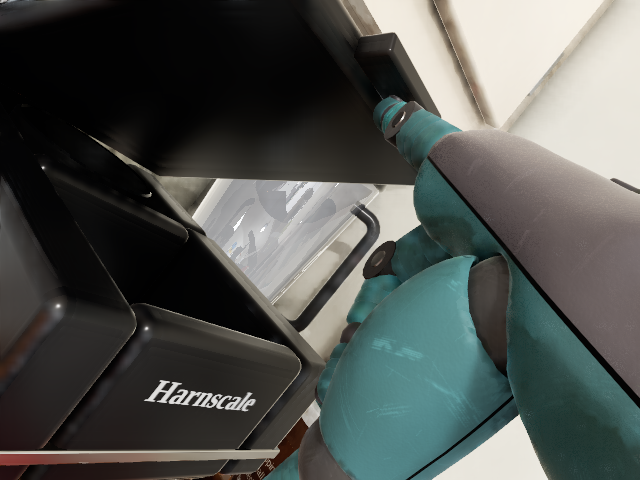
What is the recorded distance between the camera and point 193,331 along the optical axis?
186mm

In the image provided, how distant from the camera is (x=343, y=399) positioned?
9.2 centimetres

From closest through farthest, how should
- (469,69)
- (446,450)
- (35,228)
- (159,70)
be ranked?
(446,450) → (35,228) → (159,70) → (469,69)

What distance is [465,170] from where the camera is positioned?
4.16 inches

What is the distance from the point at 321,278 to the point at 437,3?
31.9cm

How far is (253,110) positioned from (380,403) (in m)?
0.19

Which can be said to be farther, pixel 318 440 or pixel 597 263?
pixel 318 440

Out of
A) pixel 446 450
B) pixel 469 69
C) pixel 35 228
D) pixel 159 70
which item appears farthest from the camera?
pixel 469 69

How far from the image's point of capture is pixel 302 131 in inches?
10.05

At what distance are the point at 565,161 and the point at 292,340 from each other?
0.19 meters

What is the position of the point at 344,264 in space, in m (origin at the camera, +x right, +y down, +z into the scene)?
(0.024, 0.024, 0.491)

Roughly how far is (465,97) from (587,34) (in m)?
0.18

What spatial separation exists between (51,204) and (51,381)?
2.97 inches

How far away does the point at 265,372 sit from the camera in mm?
225

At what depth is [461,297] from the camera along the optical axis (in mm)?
81

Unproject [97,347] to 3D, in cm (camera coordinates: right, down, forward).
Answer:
(-6.9, 3.3, 15.5)

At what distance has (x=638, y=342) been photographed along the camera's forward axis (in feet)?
0.18

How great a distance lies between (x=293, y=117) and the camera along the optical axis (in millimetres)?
243

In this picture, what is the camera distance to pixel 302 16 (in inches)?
6.74

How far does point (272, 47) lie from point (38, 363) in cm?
13.4

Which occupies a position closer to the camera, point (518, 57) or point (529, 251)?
point (529, 251)

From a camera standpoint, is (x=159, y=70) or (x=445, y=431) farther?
(x=159, y=70)

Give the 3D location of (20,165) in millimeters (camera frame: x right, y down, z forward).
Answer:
(-124, -31, 209)
